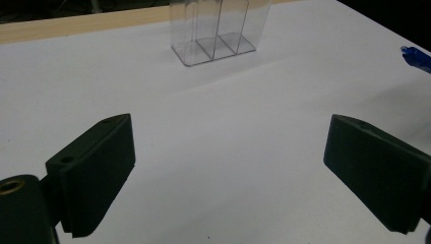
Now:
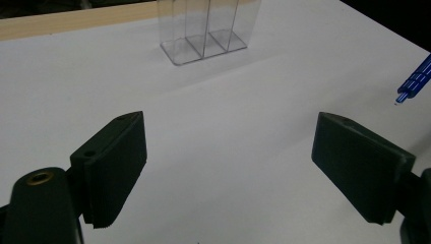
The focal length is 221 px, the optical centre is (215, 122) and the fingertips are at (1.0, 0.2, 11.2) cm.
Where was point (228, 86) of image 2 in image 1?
[237, 87]
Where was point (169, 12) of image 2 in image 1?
[181, 16]
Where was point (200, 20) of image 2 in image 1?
[211, 24]
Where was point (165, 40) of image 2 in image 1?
[176, 42]
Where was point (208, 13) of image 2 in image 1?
[219, 17]
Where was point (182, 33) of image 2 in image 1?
[193, 35]
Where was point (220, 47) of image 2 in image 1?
[229, 49]
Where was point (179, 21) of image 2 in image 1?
[190, 25]
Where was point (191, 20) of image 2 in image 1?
[202, 24]
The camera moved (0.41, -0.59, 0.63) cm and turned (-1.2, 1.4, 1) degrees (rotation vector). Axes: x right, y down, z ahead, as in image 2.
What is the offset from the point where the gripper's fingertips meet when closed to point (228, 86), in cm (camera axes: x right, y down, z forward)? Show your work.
In image 1: (237, 87)
Lens distortion: small
Corrected for the turn = (237, 87) rotated by (1.2, -1.4, -1) degrees = (231, 82)
Shift in y = 82 - 86 = -4 px, too small to triangulate
Depth: about 29.0 cm
Right of the camera = (x - centre x) * depth / focal length = (228 - 215) * 29.0 / 221 = 1.7 cm
Down from the camera = (y - centre y) * depth / focal length = (86 - 122) * 29.0 / 221 = -4.7 cm
From the fingertips = (right, down, depth) - fingertips = (1.7, -4.7, 29.0) - (1.0, 0.2, 11.2) = (0.7, -4.9, 17.8) cm
Between the fingers? no
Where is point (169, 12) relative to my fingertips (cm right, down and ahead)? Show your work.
In image 1: (181, 16)
Lens distortion: small
Corrected for the turn = (181, 16) rotated by (1.2, -1.4, -1) degrees = (173, 10)
Shift in x = 173 - 169 = 4 px, too small to triangulate
Depth: about 25.6 cm
Right of the camera = (x - centre x) * depth / focal length = (169 - 215) * 25.6 / 221 = -5.3 cm
Down from the camera = (y - centre y) * depth / focal length = (12 - 122) * 25.6 / 221 = -12.7 cm
From the fingertips = (right, down, depth) - fingertips = (-5.3, -12.7, 25.6) - (1.0, 0.2, 11.2) = (-6.3, -12.9, 14.4) cm
Between the fingers? no
